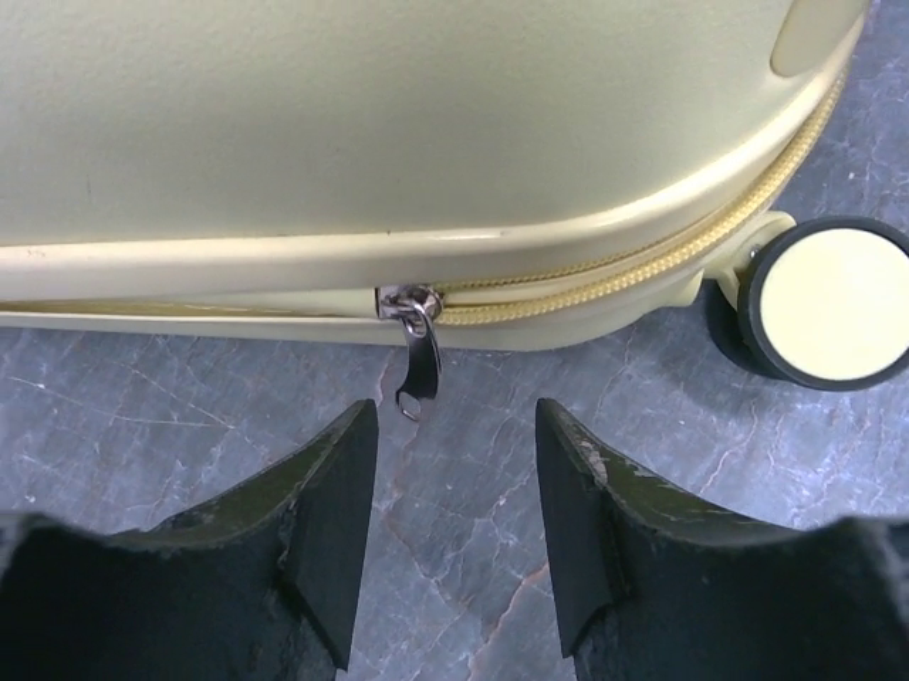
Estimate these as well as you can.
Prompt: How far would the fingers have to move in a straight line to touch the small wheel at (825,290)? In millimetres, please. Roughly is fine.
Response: 120

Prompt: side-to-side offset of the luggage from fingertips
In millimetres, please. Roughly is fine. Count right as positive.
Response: 8

